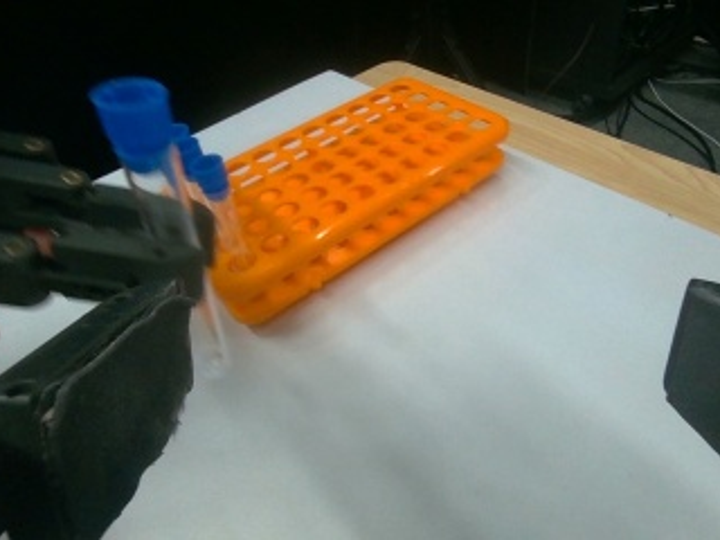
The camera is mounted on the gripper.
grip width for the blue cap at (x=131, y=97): 16 mm
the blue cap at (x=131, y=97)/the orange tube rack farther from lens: the orange tube rack
